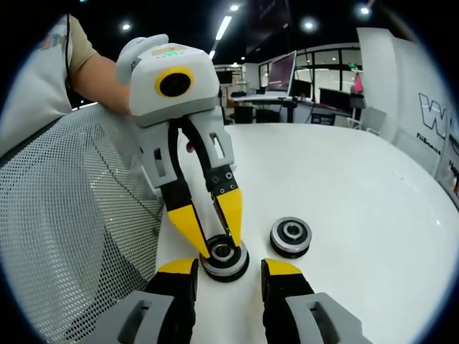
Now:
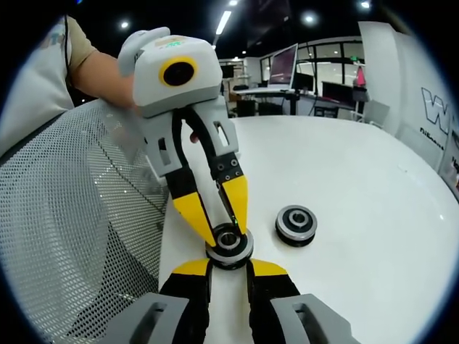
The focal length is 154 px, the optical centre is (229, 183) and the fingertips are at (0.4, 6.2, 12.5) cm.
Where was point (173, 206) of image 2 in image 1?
[168, 218]
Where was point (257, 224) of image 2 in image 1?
[252, 235]
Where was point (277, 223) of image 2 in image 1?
[271, 235]
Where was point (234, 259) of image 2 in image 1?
[228, 270]
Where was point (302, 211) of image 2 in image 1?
[297, 222]
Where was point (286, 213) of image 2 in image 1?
[281, 225]
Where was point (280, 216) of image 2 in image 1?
[274, 227]
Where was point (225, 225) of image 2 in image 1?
[219, 237]
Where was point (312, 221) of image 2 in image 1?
[307, 233]
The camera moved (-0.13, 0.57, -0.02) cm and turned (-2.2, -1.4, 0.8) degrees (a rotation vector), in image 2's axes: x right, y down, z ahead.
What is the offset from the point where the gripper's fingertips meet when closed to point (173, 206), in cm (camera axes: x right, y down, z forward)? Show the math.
In image 1: (168, 218)
Lens distortion: small
With the camera's turn undone = (168, 218) rotated by (2.2, 1.4, -0.8) degrees = (173, 212)
Disparity in y = 212 − 206 = 6 px, too small to triangulate
Depth by eye ≈ 19.1 cm
Right of the camera ≈ -7.4 cm
Down from the camera ≈ 3.1 cm
Offset = (right, down, depth) − fingertips = (-7.4, 3.1, 19.1) − (0.4, 6.2, 12.5) = (-7.8, -3.1, 6.6) cm
If I closed now, would that point be between the fingertips? no
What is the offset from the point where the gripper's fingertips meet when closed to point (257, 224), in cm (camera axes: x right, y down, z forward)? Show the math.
In image 1: (252, 235)
Lens distortion: small
With the camera's turn undone = (252, 235) rotated by (2.2, 1.4, -0.8) degrees = (256, 228)
Disparity in y = 228 − 224 = 4 px, too small to triangulate
Depth by eye ≈ 16.0 cm
Right of the camera ≈ 3.0 cm
Down from the camera ≈ 4.4 cm
Offset = (right, down, depth) − fingertips = (3.0, 4.4, 16.0) − (0.4, 6.2, 12.5) = (2.6, -1.8, 3.5) cm
If I closed now, would that point be between the fingertips? no
